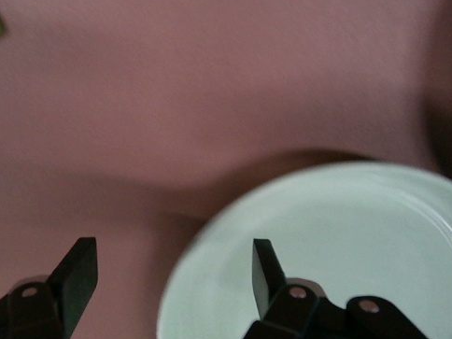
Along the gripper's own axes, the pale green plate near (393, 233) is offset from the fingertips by 121 millimeters right, 1 millimeter up and 37 millimeters forward.
